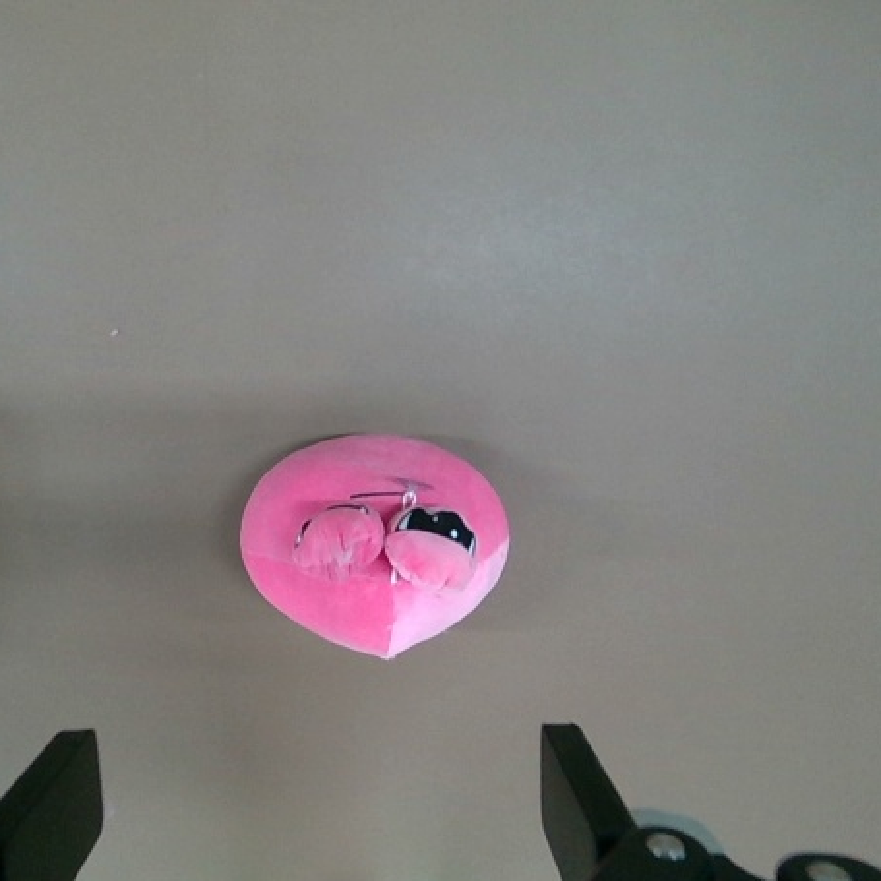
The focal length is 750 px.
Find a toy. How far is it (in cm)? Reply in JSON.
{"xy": [378, 543], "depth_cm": 44.1}
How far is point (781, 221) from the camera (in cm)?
54.9
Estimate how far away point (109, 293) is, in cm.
58.4
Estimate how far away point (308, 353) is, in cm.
58.6
